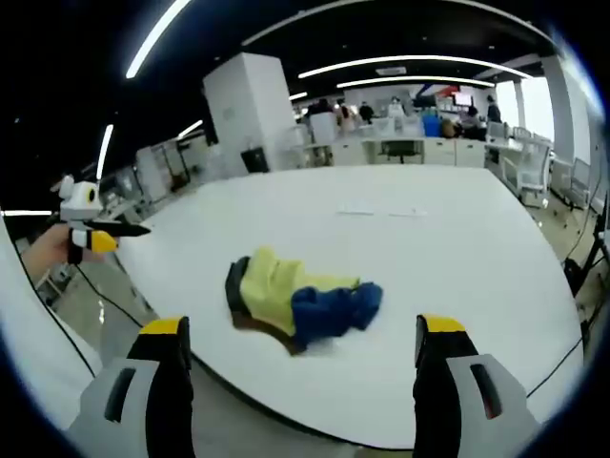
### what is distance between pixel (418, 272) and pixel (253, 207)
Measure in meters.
0.753 m

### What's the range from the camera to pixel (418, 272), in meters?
0.358 m

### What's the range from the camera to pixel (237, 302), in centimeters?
35.0 cm

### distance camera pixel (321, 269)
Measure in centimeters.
44.5 cm

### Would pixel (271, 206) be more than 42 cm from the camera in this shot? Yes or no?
yes

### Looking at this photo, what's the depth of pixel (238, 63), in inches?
89.1 in

